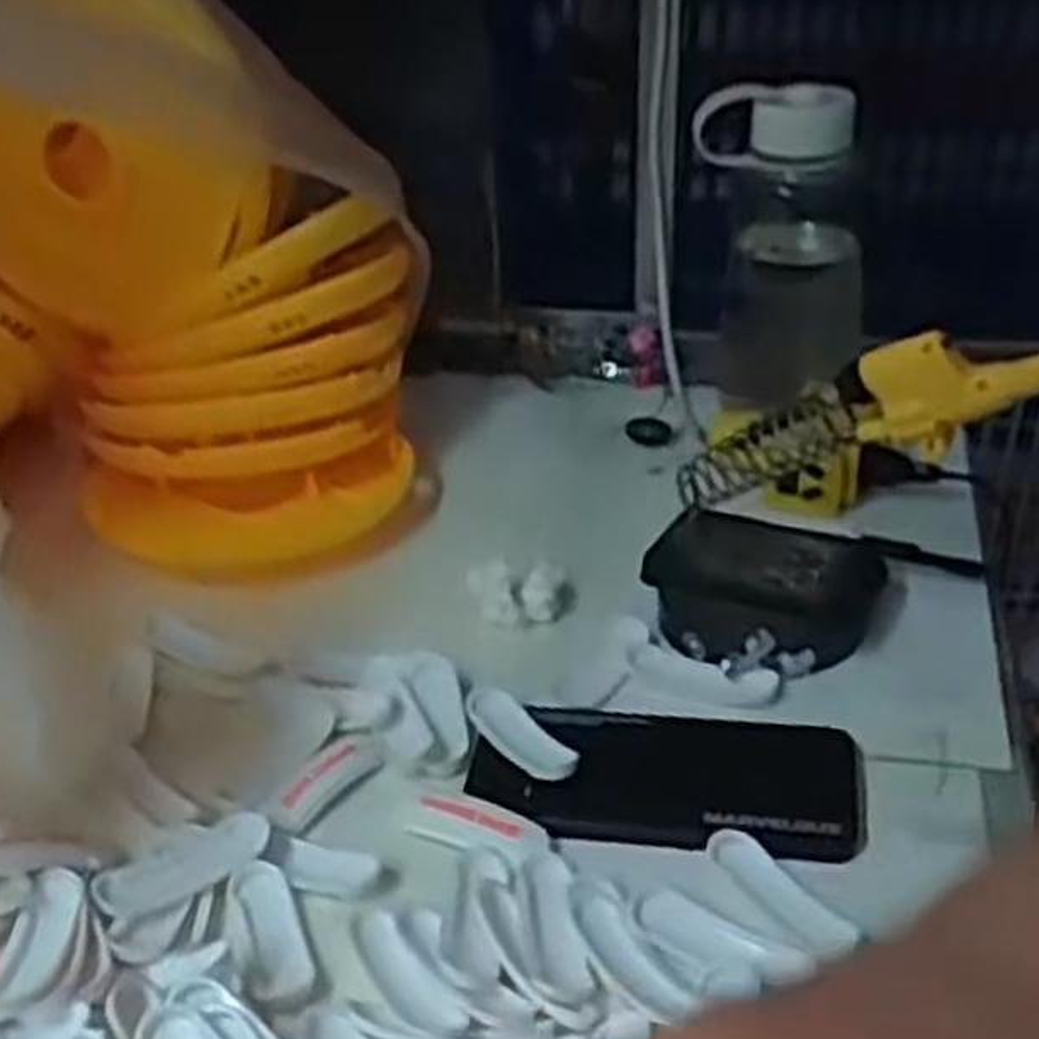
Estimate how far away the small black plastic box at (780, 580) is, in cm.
64.7
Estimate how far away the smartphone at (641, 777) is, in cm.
55.7
